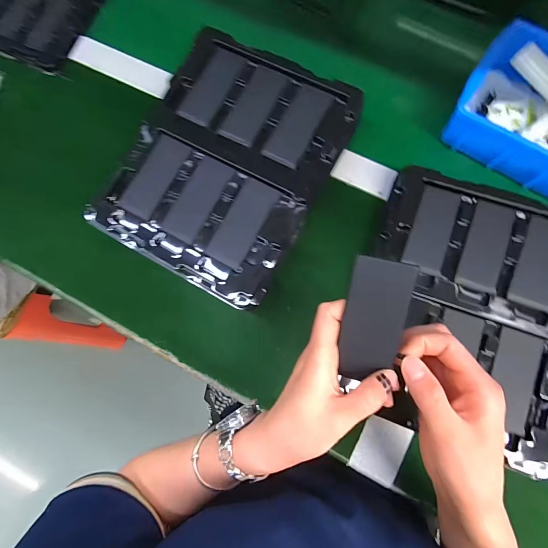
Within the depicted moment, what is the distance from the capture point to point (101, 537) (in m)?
0.247

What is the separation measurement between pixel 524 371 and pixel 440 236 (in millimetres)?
161

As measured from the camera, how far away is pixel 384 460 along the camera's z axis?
13.33 inches

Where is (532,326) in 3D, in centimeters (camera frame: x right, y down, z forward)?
(26.8, 5.5, 31.9)

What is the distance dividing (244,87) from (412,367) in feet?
1.134

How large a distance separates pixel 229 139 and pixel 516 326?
1.220ft

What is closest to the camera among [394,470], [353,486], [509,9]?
[353,486]

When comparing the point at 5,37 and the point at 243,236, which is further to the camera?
the point at 5,37

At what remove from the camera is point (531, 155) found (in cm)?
33.1

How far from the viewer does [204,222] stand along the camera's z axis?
1.127 feet

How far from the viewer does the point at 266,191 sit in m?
0.341

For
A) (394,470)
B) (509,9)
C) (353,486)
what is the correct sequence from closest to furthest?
1. (353,486)
2. (394,470)
3. (509,9)

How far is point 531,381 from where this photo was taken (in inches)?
12.36

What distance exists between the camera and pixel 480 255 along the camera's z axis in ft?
1.109

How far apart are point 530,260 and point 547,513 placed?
0.274 m

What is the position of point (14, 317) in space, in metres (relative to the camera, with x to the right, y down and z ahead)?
(-0.598, 0.100, 0.709)

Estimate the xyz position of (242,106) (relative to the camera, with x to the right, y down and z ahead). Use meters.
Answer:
(-0.037, -0.196, 0.360)

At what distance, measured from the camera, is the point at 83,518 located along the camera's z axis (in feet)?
0.849

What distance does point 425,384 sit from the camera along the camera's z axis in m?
0.217

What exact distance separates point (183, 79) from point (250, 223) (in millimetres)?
202

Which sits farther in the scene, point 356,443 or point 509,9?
point 509,9

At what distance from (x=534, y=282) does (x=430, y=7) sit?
0.401 meters
